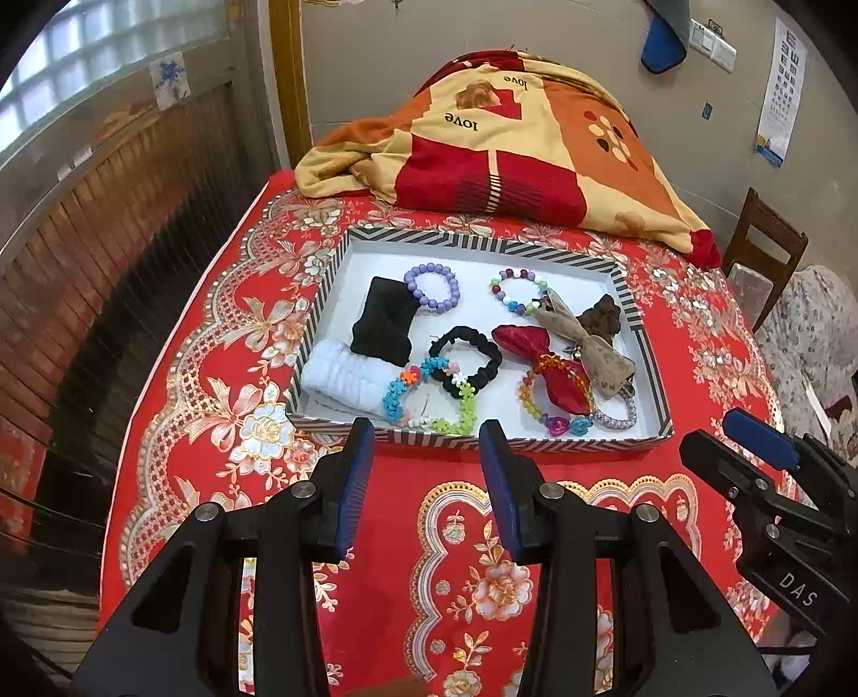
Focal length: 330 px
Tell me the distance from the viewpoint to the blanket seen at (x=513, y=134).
approximately 17 inches
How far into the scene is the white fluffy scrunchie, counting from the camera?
approximately 9 inches
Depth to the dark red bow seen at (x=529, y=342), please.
approximately 11 inches
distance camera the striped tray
approximately 10 inches
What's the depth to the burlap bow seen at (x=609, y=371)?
approximately 11 inches
